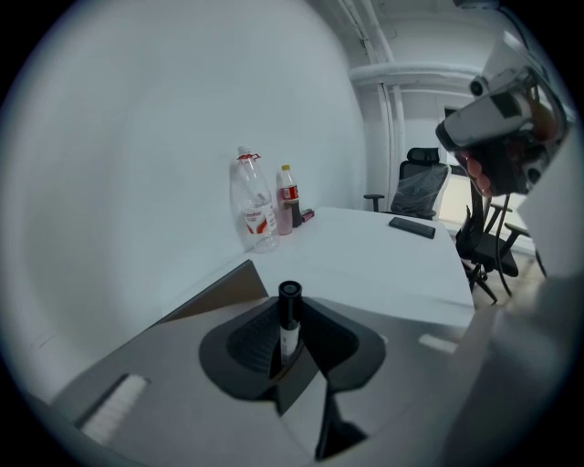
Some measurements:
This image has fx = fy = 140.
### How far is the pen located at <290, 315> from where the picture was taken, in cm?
9.5

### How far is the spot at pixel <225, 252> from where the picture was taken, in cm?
35.3

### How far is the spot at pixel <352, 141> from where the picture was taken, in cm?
100.0

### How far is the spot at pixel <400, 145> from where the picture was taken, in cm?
126.9

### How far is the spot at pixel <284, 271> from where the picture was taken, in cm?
31.5

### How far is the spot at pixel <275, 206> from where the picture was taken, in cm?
48.2

